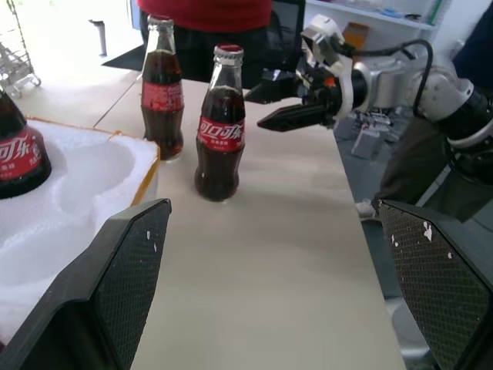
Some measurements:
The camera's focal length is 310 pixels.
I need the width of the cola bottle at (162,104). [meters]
0.047 meters
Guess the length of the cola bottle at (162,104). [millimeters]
Around 174 millimeters long.
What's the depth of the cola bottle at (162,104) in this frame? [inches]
Roughly 15.0 inches.
